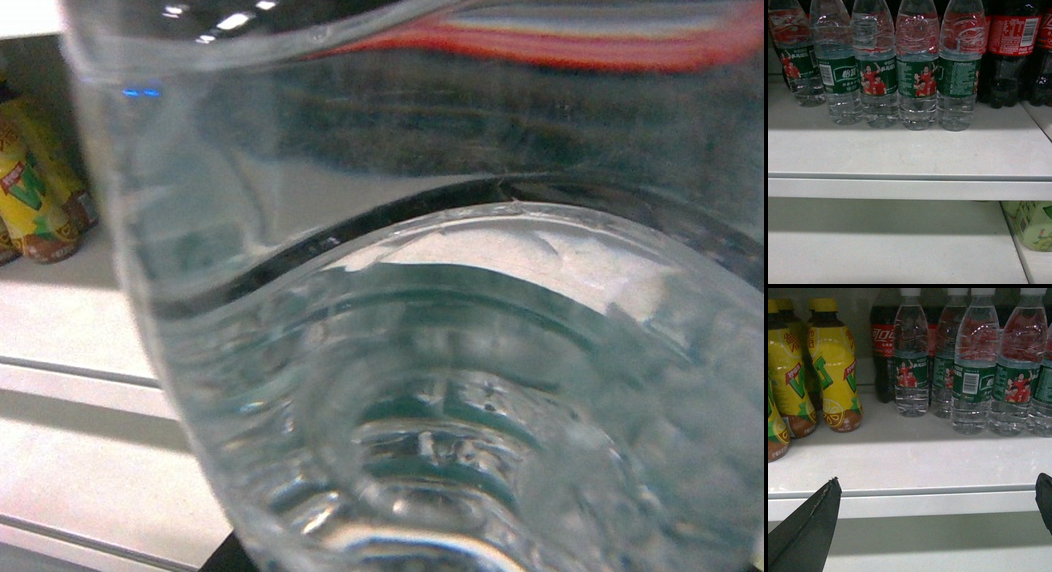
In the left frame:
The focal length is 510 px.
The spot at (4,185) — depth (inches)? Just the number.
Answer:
21.0
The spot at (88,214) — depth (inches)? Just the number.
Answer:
25.0
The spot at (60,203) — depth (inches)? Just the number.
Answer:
23.2
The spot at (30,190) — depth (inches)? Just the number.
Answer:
21.8
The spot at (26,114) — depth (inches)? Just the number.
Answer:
22.1
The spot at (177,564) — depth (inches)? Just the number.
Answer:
21.2
